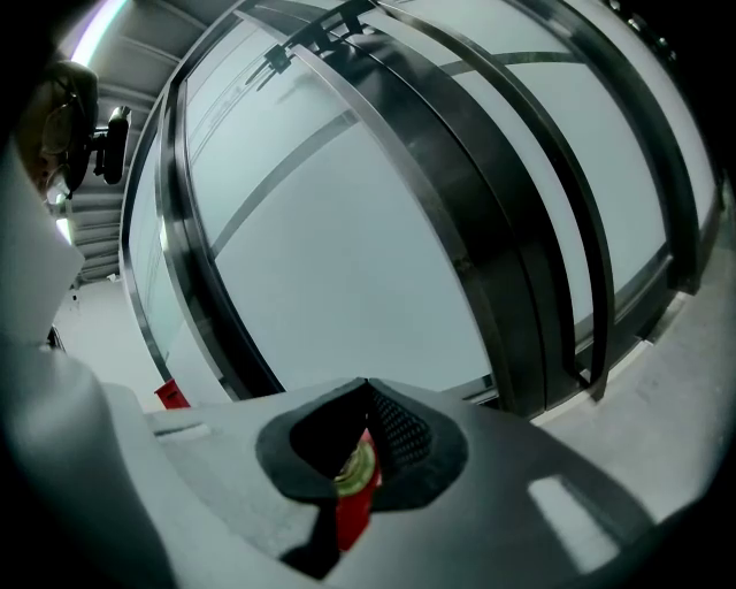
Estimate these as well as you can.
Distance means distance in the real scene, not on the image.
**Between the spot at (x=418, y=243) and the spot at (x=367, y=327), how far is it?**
The vector from the spot at (x=367, y=327) to the spot at (x=418, y=243) has a length of 0.19 meters.

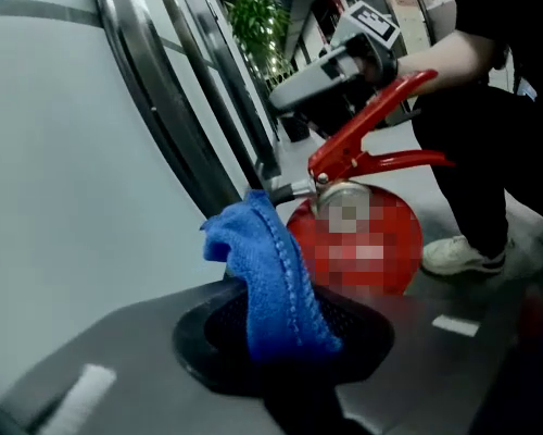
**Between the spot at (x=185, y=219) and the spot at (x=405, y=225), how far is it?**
The vector from the spot at (x=405, y=225) to the spot at (x=185, y=219) has a length of 0.33 meters.

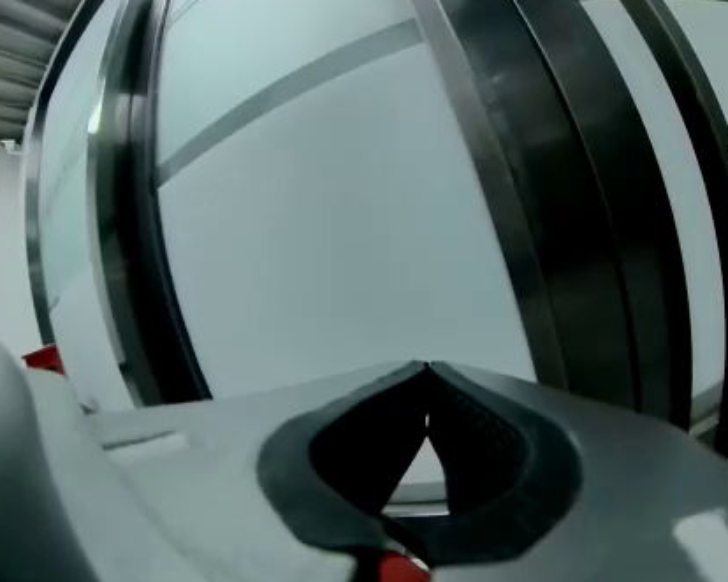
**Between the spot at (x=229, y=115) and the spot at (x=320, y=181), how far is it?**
The vector from the spot at (x=320, y=181) to the spot at (x=229, y=115) has a length of 0.22 meters.

